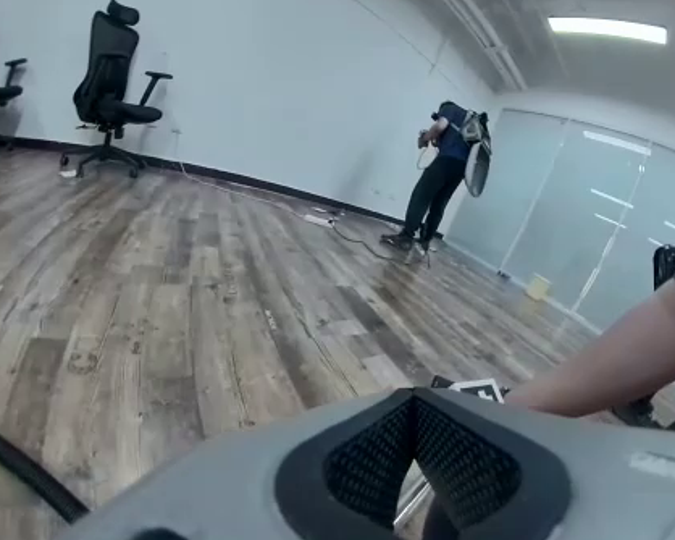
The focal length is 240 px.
Tell me how far into the scene point (197, 236) sits, measured from the camera. In feet, please. No need to be exact. around 4 ft
Is point (388, 296) or is point (556, 307) the farther one from the camera? point (556, 307)
Depth estimate for point (477, 240), please. In feet, please. No need to be exact. around 10 ft
So how far away from us is point (275, 89) in this picture in feet? No need to be exact. around 7 ft
What distance is there between point (225, 419) and point (477, 240) in feet? No need to be exact. around 11 ft
